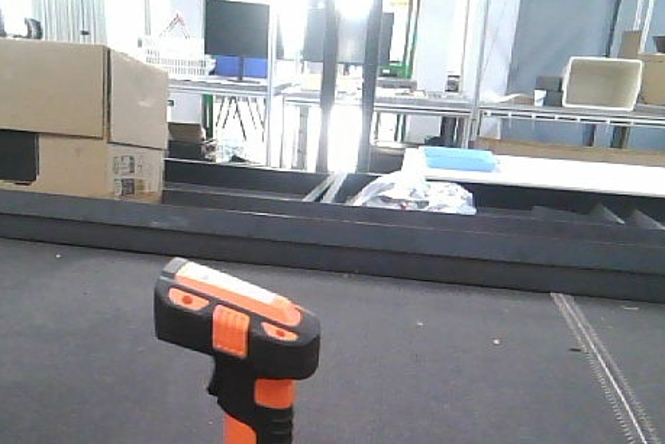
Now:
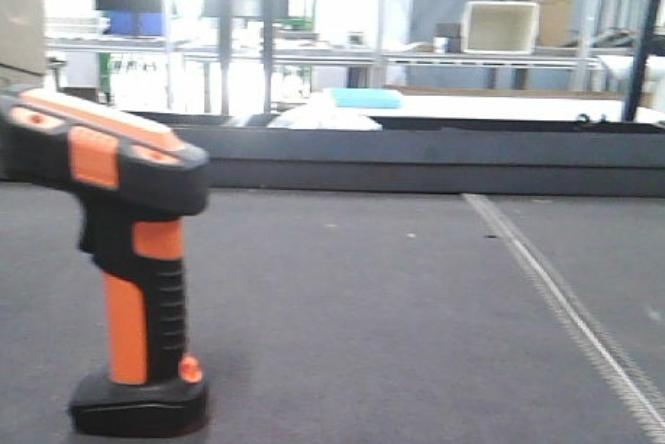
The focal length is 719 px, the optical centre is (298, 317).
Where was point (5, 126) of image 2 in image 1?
[162, 305]
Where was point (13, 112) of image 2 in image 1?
[169, 293]
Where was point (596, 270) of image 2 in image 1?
out of view
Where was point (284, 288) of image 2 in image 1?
[374, 395]
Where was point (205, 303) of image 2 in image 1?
[301, 407]
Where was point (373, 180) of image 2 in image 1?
[462, 274]
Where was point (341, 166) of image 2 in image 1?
[432, 258]
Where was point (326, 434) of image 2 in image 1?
out of view
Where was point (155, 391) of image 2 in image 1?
out of view
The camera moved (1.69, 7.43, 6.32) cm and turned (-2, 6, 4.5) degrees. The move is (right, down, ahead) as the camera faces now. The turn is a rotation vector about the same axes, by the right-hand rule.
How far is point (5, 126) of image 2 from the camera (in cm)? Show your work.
In image 1: (162, 305)
Lens distortion: small
Without the rotation = (162, 305) rotated by (2, -6, -4.5) degrees = (80, 293)
Shift in y = 293 − 126 = 167 px
Pixels from centre = 293 − 317 = -24 px
Depth = (focal length × move down − pixels from centre × move ahead) / shift = (719 × 7.43 − (-24) × 6.32) / 167 = (5342.17 − (-151.68)) / 167 = 5493.85 / 167 = 32.9 cm
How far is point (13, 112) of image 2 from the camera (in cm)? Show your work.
In image 1: (169, 293)
Lens distortion: small
Without the rotation = (169, 293) rotated by (2, -6, -4.5) degrees = (87, 280)
Shift in y = 280 − 112 = 168 px
Pixels from centre = 280 − 317 = -37 px
Depth = (focal length × move down − pixels from centre × move ahead) / shift = (719 × 7.43 − (-37) × 6.32) / 168 = (5342.17 − (-233.84)) / 168 = 5576.01 / 168 = 33.2 cm
